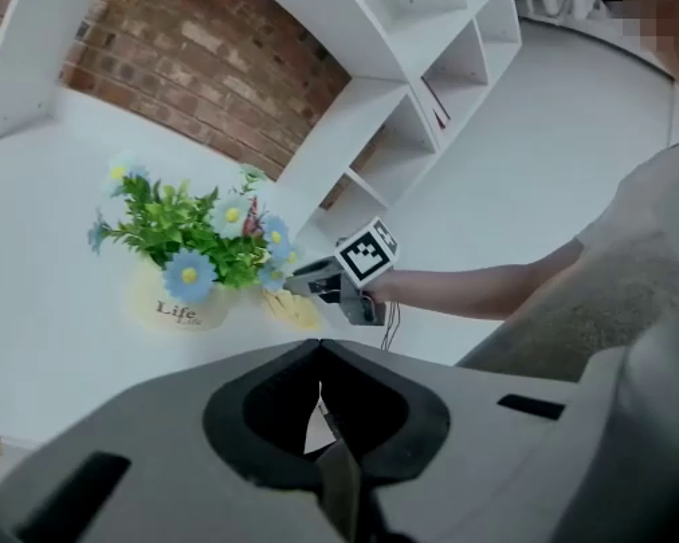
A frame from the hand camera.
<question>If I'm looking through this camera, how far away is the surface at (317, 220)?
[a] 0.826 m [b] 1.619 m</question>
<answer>a</answer>
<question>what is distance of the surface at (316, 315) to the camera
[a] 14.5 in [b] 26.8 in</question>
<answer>a</answer>
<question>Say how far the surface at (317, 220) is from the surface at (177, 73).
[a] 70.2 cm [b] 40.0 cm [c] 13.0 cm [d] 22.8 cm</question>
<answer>a</answer>
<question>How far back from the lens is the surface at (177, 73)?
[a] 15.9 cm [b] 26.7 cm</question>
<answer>b</answer>
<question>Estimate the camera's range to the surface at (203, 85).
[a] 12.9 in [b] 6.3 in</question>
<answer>a</answer>
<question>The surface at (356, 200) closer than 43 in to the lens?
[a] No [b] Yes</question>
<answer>b</answer>
